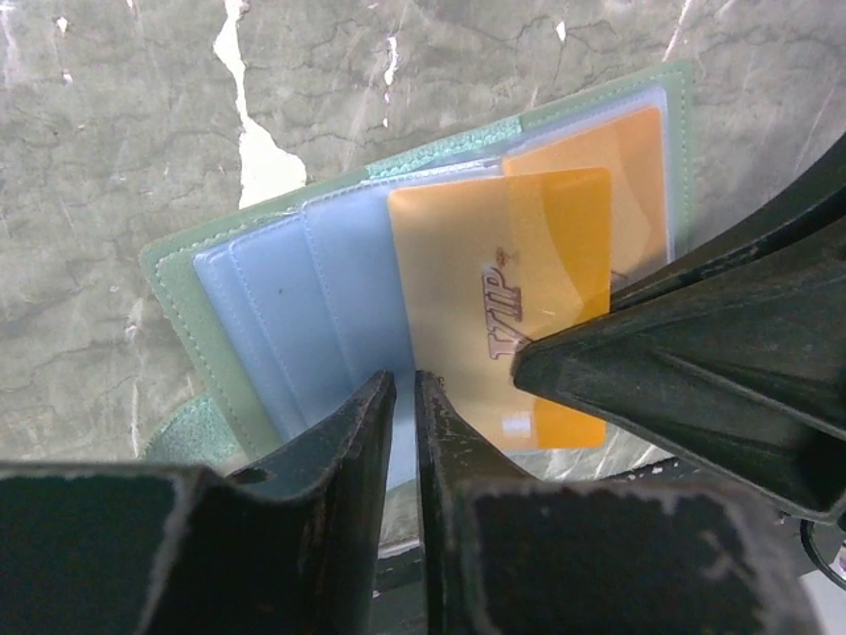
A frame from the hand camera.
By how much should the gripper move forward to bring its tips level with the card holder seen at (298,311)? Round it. 1 cm
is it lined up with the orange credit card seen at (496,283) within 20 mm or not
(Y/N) N
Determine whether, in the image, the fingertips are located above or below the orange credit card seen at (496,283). below
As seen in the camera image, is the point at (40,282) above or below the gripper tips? above
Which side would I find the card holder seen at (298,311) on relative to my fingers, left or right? left
